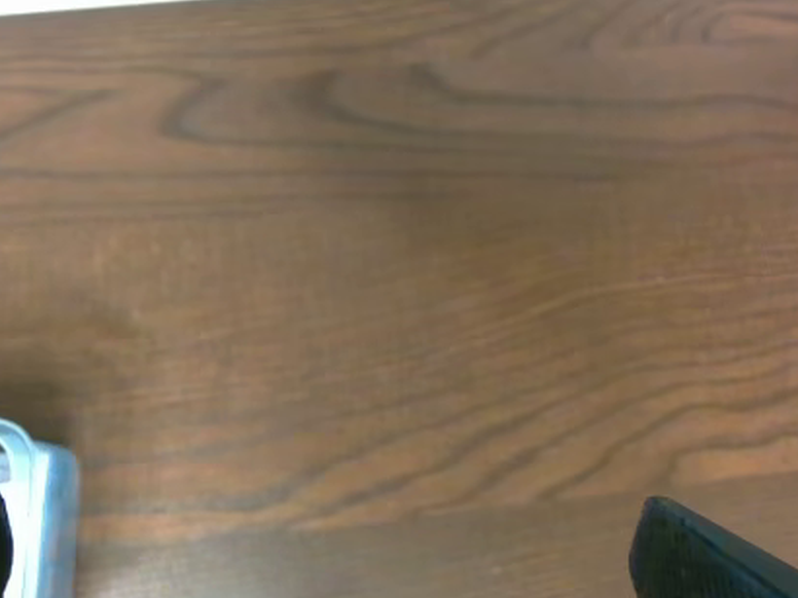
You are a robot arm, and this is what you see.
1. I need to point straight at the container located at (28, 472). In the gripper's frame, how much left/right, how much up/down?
You'd move 14.6 cm to the left and 13.1 cm down.
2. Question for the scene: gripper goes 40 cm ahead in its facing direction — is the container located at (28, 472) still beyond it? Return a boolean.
False
